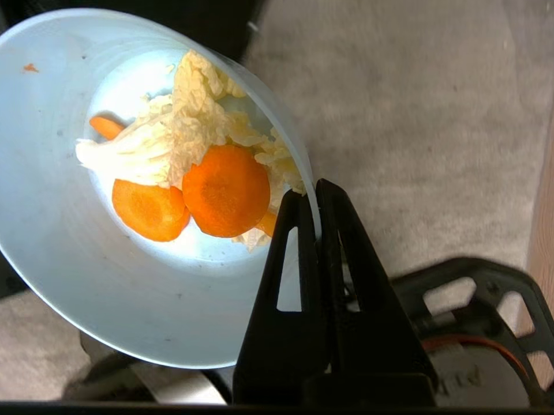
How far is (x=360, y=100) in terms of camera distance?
0.692 meters

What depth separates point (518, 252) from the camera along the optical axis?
0.777m

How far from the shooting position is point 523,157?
69.6 cm

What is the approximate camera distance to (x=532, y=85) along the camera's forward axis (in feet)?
2.121

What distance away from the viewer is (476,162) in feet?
2.317

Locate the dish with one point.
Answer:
(57, 230)

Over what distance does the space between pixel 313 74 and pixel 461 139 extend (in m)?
0.305

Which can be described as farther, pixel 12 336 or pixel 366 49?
pixel 12 336

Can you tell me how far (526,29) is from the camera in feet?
2.017

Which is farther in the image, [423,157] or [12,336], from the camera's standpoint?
[12,336]

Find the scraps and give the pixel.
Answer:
(191, 172)

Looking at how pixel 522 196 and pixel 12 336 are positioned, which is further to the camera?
pixel 12 336

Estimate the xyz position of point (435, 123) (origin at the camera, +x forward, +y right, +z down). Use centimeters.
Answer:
(68.4, 29.6, -15.8)

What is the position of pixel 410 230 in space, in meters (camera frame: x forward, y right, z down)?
(0.773, 0.282, 0.049)

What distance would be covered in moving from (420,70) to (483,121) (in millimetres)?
153

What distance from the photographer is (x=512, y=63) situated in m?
0.634

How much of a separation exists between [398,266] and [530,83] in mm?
430

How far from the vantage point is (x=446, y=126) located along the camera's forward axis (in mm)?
685

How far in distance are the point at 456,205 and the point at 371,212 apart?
0.170 meters
